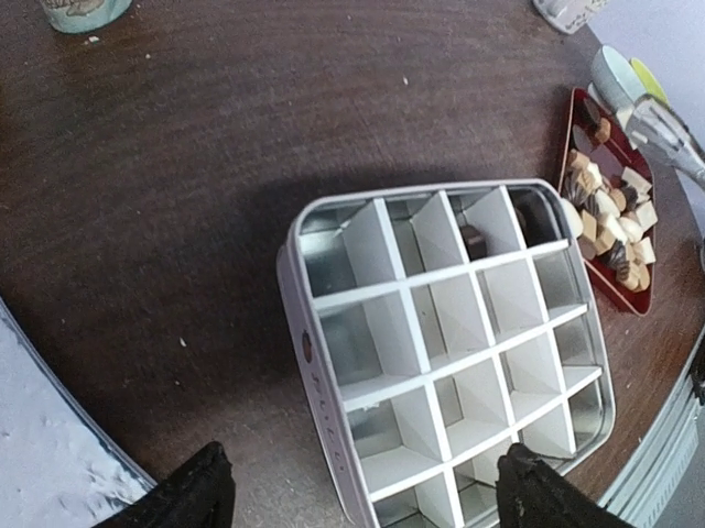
Please check if the fingers are aligned to the white divided box located at <420, 422> within 1 inch. Return a boolean.

false

